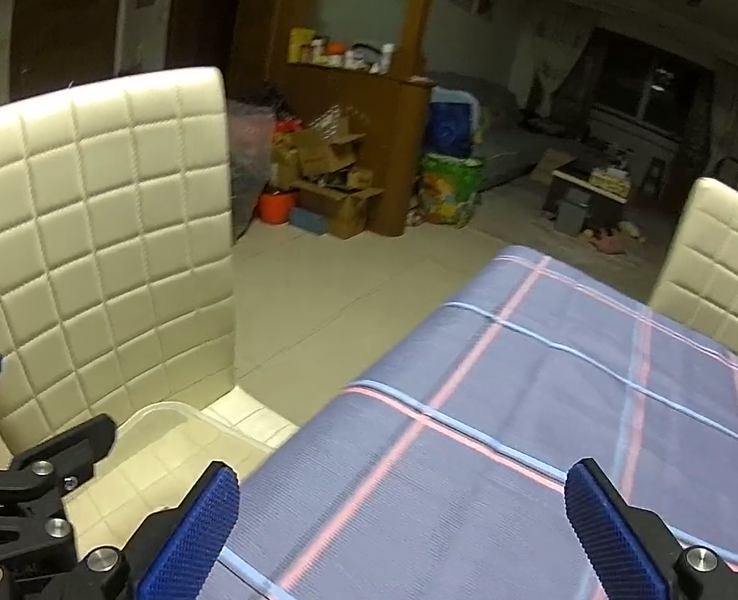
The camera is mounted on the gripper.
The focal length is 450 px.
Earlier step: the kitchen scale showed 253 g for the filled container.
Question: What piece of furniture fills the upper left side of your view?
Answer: A cream quilted chair

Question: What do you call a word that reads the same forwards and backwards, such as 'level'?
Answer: A word that reads the same in both directions is called a palindrome.

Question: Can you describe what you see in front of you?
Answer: I see a dim room with a table under a bluish-purple plaid cloth, cream quilted chairs around it, and a wooden cabinet with cardboard boxes and clutter in the background.

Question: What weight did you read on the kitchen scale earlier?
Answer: The kitchen scale read 253 g.

Question: Camera distance of the surface at column 567, row 168, in m?
Answer: about 3.25 metres

Question: depth of the wooden counter at column 395, row 154 relative to the purple plaid tablecloth at column 548, row 439, how much more
[m]
Answer: about 1.95 metres

Question: Is it the surface at column 706, row 129 or the surface at column 113, row 593 that's farther from the camera?
Answer: the surface at column 706, row 129

Question: Depth reading at the surface at column 348, row 285, in m?
Answer: about 2.00 metres

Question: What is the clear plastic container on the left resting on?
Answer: The seat of a cream chair

